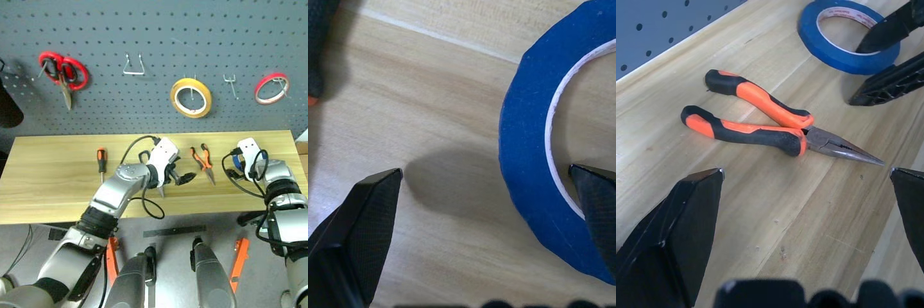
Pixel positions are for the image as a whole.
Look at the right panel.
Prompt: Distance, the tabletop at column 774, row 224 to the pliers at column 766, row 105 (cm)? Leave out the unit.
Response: 9.3

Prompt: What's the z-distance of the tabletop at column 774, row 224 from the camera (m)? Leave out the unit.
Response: 0.172

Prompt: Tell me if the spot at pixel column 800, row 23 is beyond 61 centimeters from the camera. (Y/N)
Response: N

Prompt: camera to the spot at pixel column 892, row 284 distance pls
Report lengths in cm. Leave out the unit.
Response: 16.2

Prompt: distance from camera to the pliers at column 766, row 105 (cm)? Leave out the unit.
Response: 20.3

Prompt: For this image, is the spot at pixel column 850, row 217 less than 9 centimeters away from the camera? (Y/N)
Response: N

